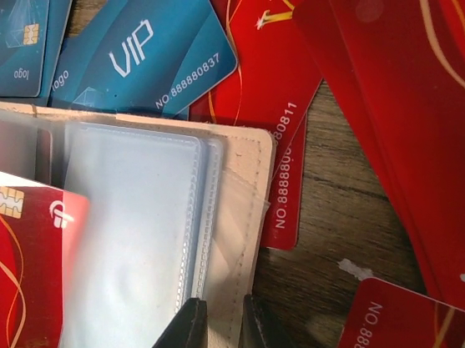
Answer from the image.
Calling sorted(objects, key=lambda o: o.y) on pixel coordinates with y pointing down, which is first, the red VIP card at pixel column 17, row 225 or the red credit card at pixel column 267, row 95?
A. the red credit card B. the red VIP card
A.
If the red VIP card at pixel column 17, row 225 were pushed toward the left edge of the photo, would it get horizontally farther from the red credit card at pixel column 267, row 95?
A. yes B. no
A.
To make the red credit card at pixel column 267, row 95's bounding box enclose the red VIP card at pixel column 17, row 225 as well, do you extend it on the left or right side?
A. left B. right
A.
